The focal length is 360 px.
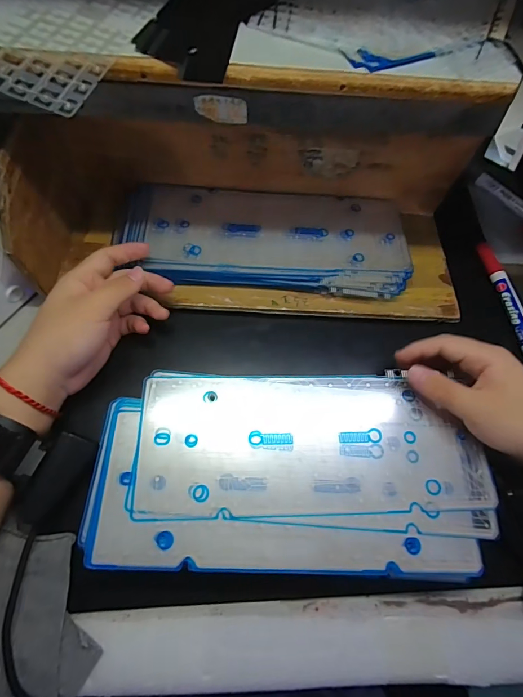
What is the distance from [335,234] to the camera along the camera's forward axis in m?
0.390

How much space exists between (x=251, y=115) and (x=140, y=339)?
21.8cm

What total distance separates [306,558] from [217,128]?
1.269 ft

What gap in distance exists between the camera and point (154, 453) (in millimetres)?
276

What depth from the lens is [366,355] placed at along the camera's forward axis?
1.213ft

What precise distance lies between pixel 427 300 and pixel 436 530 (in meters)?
0.228

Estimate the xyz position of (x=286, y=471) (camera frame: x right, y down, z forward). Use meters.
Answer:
(0.019, 0.096, 0.277)

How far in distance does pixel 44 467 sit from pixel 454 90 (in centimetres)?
39.5

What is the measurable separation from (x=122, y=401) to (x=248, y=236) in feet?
0.688

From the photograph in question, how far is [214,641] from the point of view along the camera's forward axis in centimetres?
27.0

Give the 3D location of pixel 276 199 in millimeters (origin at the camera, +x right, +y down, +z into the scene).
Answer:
(18, -171, 407)

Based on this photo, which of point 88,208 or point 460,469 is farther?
point 88,208

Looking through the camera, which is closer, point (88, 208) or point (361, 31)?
point (361, 31)

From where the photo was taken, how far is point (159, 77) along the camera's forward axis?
224 millimetres

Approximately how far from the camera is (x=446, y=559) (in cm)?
26.2

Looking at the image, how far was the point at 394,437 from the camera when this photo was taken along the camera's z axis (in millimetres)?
294

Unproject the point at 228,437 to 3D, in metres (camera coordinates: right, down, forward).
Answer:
(-0.026, 0.071, 0.286)

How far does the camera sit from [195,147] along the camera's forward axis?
37.3 cm

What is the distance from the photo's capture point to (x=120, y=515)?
0.259 metres

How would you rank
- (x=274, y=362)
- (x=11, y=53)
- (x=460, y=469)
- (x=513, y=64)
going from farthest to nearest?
(x=274, y=362) > (x=460, y=469) > (x=513, y=64) > (x=11, y=53)

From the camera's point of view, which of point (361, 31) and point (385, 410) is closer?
point (361, 31)

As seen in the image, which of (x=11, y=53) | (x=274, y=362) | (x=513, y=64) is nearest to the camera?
(x=11, y=53)

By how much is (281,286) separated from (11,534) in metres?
0.317
